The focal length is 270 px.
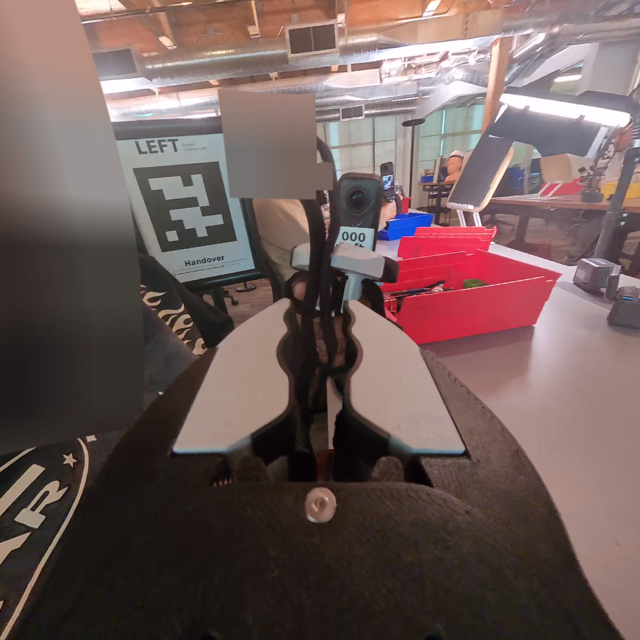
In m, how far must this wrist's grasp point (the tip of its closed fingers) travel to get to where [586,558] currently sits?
0.29

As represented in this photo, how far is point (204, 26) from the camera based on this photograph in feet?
12.62

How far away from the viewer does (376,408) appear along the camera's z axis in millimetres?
73

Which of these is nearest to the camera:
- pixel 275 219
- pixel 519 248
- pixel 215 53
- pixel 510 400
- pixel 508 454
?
pixel 508 454

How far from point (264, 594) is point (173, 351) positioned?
0.30 m

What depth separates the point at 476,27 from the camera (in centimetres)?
358.6

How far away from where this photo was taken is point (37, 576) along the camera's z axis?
16.2 centimetres

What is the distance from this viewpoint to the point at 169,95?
4.76 meters

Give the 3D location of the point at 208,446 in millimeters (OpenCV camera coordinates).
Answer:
(-26, 30, 64)

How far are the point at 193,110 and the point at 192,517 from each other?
6.66 meters

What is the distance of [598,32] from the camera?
3.53 meters

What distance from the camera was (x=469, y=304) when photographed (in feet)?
1.46

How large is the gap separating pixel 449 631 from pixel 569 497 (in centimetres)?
31.7

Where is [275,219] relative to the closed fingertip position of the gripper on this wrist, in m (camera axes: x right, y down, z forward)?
(-0.166, -0.363, 0.851)

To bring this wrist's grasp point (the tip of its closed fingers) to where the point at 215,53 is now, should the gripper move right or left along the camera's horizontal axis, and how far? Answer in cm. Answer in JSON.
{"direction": "left", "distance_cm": 140.4}

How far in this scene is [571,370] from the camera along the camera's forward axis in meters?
0.39

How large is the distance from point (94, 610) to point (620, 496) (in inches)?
15.02

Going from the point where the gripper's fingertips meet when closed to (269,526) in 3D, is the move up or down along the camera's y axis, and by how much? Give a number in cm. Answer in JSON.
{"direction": "down", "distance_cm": 4.4}

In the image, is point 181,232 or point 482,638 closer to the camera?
point 482,638

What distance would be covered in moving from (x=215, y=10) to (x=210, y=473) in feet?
18.93

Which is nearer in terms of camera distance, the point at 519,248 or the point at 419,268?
the point at 419,268

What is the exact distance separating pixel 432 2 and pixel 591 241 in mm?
3973

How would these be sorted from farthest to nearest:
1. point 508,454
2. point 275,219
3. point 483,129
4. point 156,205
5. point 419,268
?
point 483,129 → point 275,219 → point 419,268 → point 156,205 → point 508,454

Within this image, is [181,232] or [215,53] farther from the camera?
[215,53]

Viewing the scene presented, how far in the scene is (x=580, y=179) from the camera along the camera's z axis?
2284 mm

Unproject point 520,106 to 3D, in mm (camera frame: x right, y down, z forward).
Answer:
(517, -551, 692)

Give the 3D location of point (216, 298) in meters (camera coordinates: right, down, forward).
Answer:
(-0.244, -0.052, 0.635)
